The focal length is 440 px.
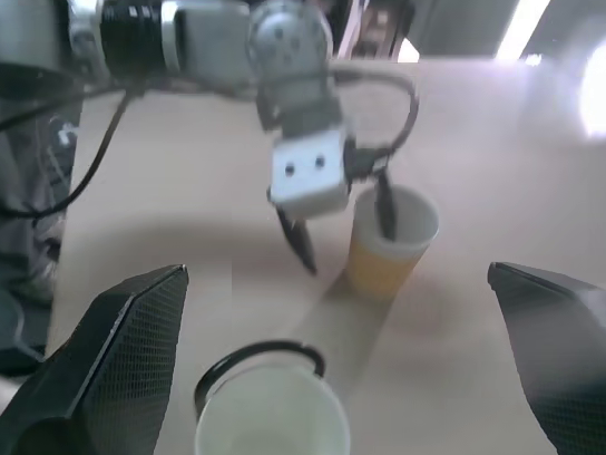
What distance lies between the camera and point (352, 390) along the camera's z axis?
34.1 cm

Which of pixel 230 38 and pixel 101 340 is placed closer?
pixel 101 340

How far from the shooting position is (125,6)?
0.950 ft

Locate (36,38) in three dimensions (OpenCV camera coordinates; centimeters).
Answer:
(-17.2, -12.2, 28.2)

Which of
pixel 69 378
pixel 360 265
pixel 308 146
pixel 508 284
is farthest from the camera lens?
pixel 360 265

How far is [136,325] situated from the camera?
0.239 ft

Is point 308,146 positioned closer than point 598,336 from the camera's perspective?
No

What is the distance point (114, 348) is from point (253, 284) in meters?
0.330

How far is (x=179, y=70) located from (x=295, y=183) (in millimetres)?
118

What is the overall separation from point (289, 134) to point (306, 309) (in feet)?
0.504

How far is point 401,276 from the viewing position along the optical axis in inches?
14.80

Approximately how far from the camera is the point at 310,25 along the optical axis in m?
0.302

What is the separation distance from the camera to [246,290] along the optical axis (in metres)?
0.389

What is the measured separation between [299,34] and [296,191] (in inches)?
4.32

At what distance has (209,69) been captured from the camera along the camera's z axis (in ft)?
1.029

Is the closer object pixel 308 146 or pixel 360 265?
pixel 308 146

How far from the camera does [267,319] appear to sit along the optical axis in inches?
14.68

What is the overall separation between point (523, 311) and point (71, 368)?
0.270ft

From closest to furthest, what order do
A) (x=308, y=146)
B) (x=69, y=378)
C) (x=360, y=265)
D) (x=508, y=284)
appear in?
1. (x=69, y=378)
2. (x=508, y=284)
3. (x=308, y=146)
4. (x=360, y=265)

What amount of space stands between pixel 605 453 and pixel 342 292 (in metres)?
0.339

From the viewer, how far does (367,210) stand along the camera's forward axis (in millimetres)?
379

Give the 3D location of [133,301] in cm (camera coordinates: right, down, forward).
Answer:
(-2.9, 1.3, 7.4)

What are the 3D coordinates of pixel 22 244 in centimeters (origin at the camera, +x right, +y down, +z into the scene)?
(-64.6, 4.0, 99.6)
